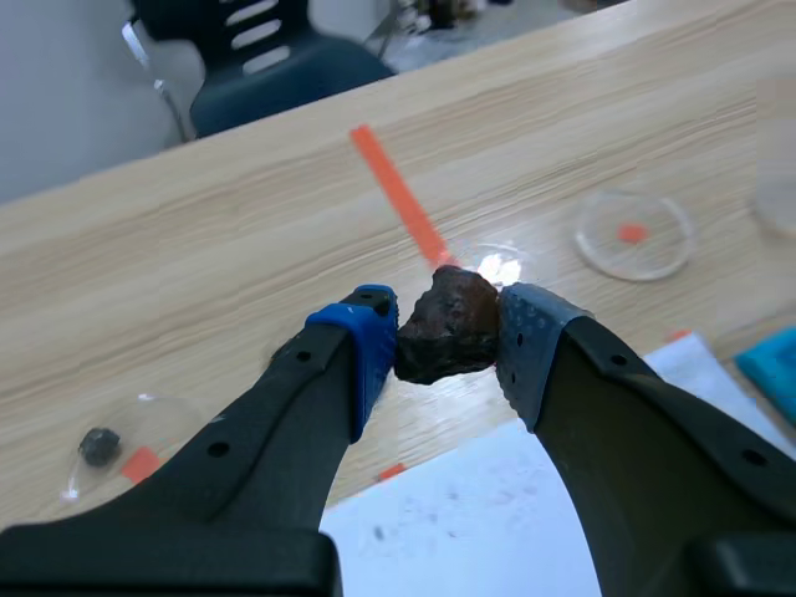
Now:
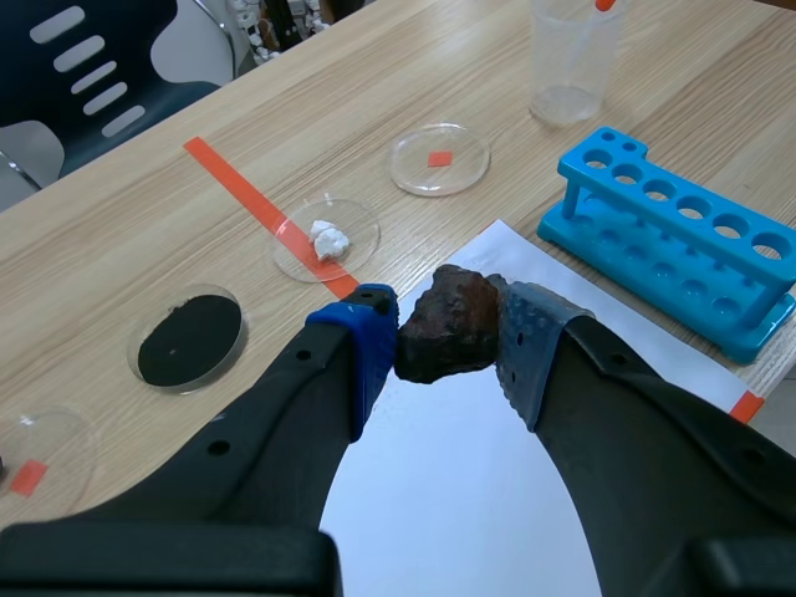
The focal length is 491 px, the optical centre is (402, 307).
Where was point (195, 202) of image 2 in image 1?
[354, 202]
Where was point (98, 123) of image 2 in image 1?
[241, 57]
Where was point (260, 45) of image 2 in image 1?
[411, 5]
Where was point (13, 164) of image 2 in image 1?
[159, 82]
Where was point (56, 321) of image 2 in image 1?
[191, 295]
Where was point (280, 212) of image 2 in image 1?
[444, 242]
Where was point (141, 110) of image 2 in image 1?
[285, 52]
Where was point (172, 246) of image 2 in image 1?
[321, 247]
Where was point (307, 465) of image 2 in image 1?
on the gripper
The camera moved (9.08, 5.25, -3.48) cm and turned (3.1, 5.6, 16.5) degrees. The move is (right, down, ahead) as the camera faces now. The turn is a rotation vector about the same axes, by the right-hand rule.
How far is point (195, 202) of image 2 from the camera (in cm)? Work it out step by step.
Same point in image 1: (354, 202)
Lens distortion: small
Corrected for the turn = (354, 202) rotated by (-3.1, -5.6, -16.5) degrees = (282, 253)
Shift in x = 282 − 195 = 87 px
Pixels from centre = 282 − 402 = -120 px
Depth = (focal length × move right − pixels from centre × move ahead) ÷ shift = (491 × 9.08 − (-120) × (-3.48)) ÷ 87 = (4458.28 − 417.6) ÷ 87 = 4040.68 ÷ 87 = 46.4 cm
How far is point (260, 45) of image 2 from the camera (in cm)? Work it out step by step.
Same point in image 1: (411, 5)
Lens distortion: small
Corrected for the turn = (411, 5) rotated by (-3.1, -5.6, -16.5) degrees = (283, 53)
Shift in x = 283 − 260 = 23 px
Pixels from centre = 283 − 402 = -119 px
Depth = (focal length × move right − pixels from centre × move ahead) ÷ shift = (491 × 9.08 − (-119) × (-3.48)) ÷ 23 = (4458.28 − 414.12) ÷ 23 = 4044.16 ÷ 23 = 175.8 cm
